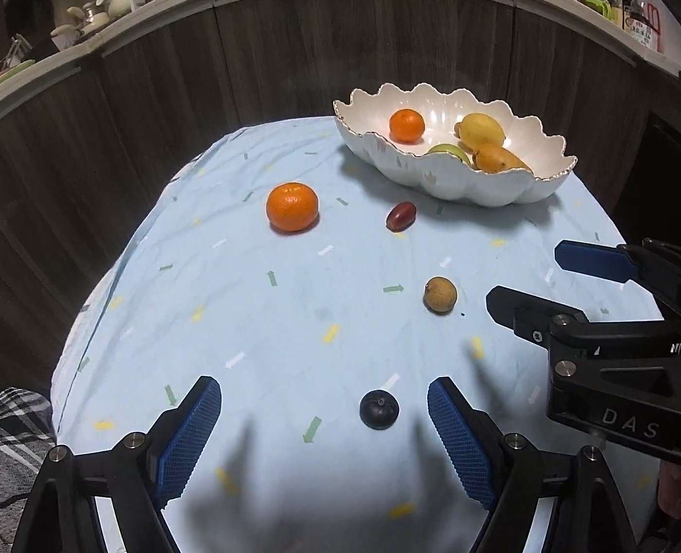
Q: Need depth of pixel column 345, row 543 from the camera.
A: The depth is 4.0 inches.
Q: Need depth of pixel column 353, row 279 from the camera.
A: The depth is 8.6 inches.
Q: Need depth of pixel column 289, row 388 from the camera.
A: The depth is 6.4 inches.
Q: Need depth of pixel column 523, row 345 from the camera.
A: The depth is 6.8 inches.
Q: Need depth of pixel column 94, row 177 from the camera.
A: The depth is 21.6 inches.
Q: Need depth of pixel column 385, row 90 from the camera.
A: The depth is 14.6 inches.
